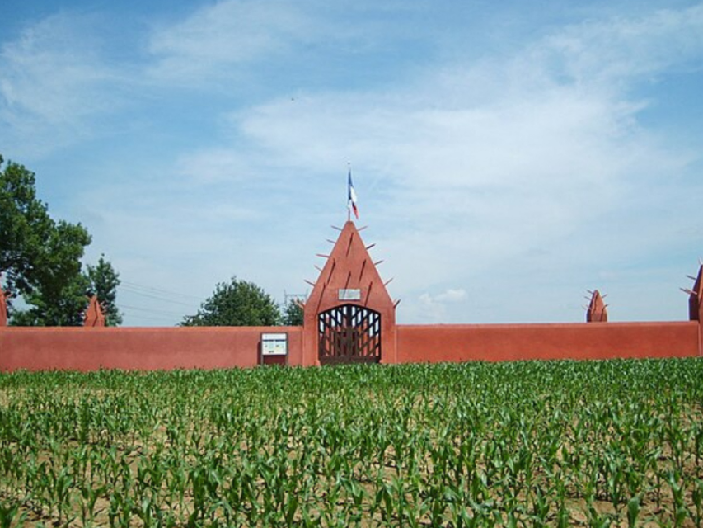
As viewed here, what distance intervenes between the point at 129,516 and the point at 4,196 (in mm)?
30865

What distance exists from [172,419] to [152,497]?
3.83 metres

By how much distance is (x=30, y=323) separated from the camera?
53425 mm

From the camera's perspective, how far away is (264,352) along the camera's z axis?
2369 centimetres

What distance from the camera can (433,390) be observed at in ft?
50.4

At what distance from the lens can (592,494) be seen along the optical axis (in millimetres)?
6939

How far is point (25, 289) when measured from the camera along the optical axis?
35335 millimetres

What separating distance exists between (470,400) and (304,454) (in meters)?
4.73

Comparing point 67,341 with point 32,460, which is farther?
point 67,341

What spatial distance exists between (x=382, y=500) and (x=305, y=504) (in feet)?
3.03

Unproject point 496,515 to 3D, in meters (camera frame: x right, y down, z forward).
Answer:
(1.24, 2.15, 6.23)

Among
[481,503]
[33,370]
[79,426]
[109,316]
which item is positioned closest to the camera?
[481,503]

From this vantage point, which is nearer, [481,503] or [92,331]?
[481,503]

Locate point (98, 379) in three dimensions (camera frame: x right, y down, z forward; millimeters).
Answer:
(-6655, 3026, 19090)

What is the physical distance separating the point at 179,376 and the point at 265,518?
43.8 ft

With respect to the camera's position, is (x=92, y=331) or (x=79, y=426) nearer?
(x=79, y=426)

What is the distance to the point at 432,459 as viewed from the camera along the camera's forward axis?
804 centimetres

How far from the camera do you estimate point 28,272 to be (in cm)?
3502

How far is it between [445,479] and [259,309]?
5736 cm

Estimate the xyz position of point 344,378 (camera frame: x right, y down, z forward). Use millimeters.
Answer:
(-175, 2709, 17218)

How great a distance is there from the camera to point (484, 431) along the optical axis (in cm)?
956

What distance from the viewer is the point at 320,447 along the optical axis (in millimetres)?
8445

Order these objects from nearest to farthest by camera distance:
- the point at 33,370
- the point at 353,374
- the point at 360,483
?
the point at 360,483 → the point at 353,374 → the point at 33,370
